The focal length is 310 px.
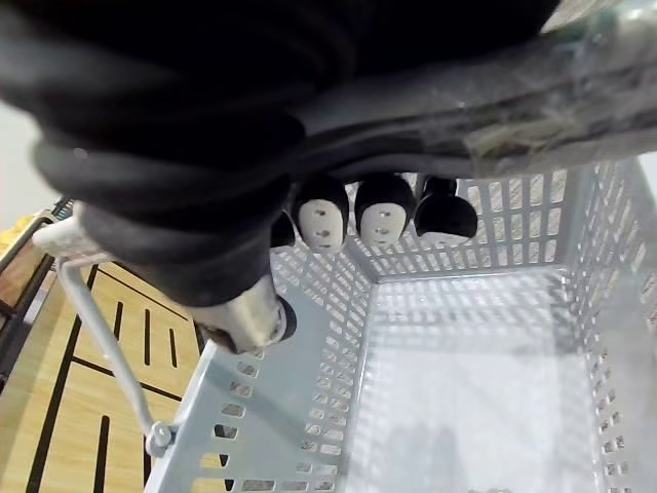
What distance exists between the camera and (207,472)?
190mm

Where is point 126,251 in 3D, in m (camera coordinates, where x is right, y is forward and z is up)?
(-0.039, 0.063, 0.001)

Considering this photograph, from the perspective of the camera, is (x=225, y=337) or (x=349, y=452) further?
(x=349, y=452)

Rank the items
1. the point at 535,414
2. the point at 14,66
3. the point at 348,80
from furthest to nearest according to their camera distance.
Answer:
the point at 535,414 → the point at 348,80 → the point at 14,66

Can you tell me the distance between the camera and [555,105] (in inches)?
2.35

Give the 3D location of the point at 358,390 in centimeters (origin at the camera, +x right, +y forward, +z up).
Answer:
(4.3, 34.6, -14.9)

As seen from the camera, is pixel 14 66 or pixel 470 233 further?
pixel 470 233

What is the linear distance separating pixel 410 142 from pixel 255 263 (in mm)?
47

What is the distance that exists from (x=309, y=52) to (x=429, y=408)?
0.331 m

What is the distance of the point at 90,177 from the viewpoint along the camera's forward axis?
52mm

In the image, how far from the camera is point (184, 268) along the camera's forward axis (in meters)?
0.066

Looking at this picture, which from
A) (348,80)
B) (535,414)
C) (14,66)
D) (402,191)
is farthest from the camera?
(535,414)

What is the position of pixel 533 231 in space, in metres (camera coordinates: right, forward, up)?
(0.194, 0.283, 0.023)

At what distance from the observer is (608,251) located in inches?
7.60

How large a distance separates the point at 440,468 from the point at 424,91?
0.322m

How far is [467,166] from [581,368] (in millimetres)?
289

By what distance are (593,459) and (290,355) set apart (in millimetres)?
248

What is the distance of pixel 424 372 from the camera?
0.324 meters

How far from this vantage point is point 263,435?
0.233 metres

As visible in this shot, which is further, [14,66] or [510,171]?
[510,171]

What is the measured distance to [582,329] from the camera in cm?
26.6

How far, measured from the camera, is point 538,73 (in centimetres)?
5.7

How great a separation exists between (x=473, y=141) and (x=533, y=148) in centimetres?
1.3
